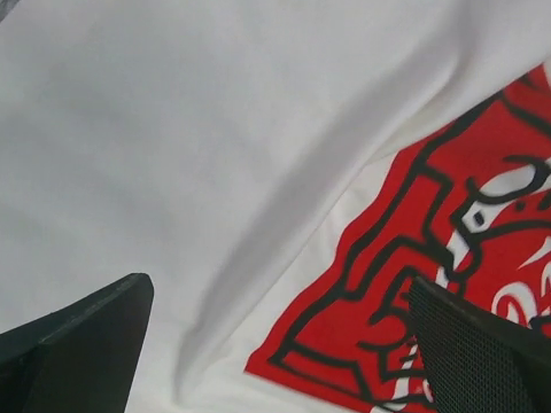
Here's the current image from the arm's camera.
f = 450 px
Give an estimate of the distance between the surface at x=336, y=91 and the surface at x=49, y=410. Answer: Somewhere around 0.180 meters.
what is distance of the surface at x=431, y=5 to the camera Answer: 0.212 meters or so.
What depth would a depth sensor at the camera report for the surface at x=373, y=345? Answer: I'd estimate 0.283 meters.
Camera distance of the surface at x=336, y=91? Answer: Estimated at 0.219 meters.
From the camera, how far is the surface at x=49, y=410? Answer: Estimated at 0.085 meters.
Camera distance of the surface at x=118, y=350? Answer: Somewhere near 0.121 meters.
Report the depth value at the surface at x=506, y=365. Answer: The camera is 0.082 meters from the surface at x=506, y=365.
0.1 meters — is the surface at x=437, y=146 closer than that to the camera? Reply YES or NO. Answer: NO
